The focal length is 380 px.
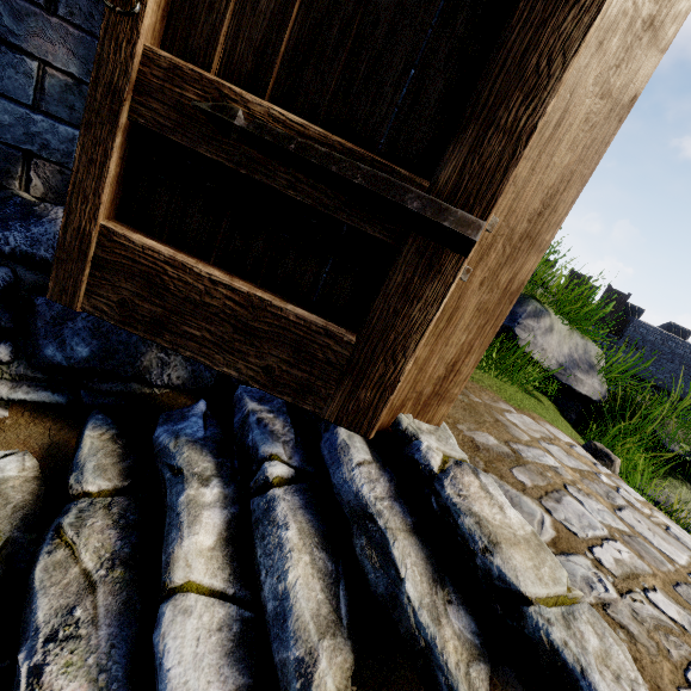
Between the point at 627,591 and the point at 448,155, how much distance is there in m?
1.73

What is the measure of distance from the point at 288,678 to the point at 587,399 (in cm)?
548

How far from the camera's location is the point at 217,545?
4.41ft

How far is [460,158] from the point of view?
1193 mm

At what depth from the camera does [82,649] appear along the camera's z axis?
106cm

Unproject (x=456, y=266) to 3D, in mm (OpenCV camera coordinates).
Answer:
(376, -265, 1286)

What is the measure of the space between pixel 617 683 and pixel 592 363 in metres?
4.99

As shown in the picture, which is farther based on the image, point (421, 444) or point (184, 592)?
point (421, 444)

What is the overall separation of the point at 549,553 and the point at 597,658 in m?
0.38

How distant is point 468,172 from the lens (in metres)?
1.20

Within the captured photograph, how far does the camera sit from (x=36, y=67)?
162cm

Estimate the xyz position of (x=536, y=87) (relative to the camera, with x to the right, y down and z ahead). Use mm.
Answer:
(563, -757, 1125)

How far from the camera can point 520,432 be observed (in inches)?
102

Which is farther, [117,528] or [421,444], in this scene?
[421,444]

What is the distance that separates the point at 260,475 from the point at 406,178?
1238 mm

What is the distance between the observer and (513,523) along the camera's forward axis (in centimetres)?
152

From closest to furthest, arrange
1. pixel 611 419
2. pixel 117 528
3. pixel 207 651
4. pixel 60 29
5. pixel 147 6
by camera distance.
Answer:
pixel 207 651 → pixel 147 6 → pixel 117 528 → pixel 60 29 → pixel 611 419

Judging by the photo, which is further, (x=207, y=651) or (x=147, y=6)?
(x=147, y=6)

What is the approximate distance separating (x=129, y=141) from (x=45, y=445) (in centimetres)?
128

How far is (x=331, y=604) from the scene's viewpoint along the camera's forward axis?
1194 millimetres

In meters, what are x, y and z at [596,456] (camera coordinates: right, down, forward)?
(2.27, 1.00, 3.42)

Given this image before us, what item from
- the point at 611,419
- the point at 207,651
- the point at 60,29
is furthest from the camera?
the point at 611,419

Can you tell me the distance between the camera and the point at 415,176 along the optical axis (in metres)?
1.24
